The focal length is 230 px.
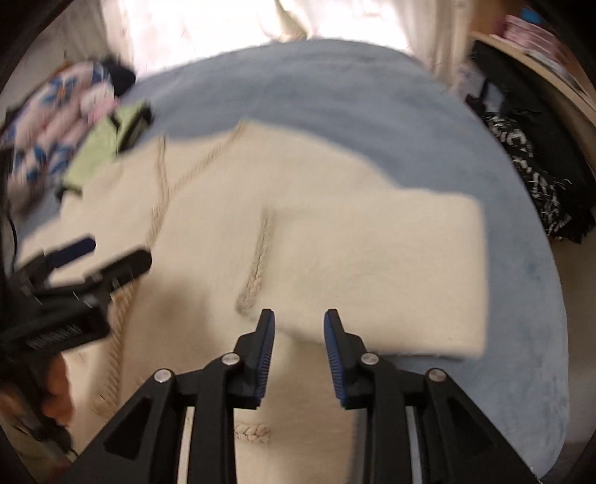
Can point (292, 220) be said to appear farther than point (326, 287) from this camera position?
Yes

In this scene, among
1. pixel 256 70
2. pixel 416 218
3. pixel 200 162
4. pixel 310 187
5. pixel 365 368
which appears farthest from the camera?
pixel 256 70

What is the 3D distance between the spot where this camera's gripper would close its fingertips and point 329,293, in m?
0.07

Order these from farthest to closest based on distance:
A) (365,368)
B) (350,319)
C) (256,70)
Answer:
(256,70)
(350,319)
(365,368)

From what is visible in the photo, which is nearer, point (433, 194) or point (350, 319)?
point (350, 319)

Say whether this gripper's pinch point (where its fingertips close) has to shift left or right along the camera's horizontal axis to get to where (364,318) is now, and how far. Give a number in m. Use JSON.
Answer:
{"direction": "right", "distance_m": 0.055}

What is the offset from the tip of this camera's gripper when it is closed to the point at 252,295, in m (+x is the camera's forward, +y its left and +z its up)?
(0.081, 0.044, -0.002)

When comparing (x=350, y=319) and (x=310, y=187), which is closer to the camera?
(x=350, y=319)

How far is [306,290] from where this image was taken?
20.5 cm

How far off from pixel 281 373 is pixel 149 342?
0.14m

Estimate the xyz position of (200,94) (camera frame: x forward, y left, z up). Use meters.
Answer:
(0.466, 0.267, 0.442)

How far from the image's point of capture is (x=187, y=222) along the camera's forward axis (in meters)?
0.25

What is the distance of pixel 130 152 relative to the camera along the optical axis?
0.38 meters

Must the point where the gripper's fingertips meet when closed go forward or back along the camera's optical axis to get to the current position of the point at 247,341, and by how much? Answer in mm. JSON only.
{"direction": "back", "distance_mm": 35}

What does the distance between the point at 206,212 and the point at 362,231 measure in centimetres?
18.3

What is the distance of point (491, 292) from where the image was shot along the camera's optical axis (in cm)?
18.9

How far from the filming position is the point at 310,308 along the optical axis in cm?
19.7

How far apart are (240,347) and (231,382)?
2.0 centimetres

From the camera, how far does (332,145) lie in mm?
312

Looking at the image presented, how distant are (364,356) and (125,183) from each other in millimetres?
441

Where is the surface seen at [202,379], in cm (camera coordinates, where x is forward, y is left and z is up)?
(6.5, 3.3, -4.3)

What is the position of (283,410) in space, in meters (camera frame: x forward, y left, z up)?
(0.153, 0.012, -0.126)

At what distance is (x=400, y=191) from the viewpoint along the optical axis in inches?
9.85

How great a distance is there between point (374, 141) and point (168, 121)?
476 millimetres

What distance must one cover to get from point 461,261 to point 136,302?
358 millimetres

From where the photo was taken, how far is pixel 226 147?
32.4 centimetres

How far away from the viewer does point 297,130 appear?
33.8 cm
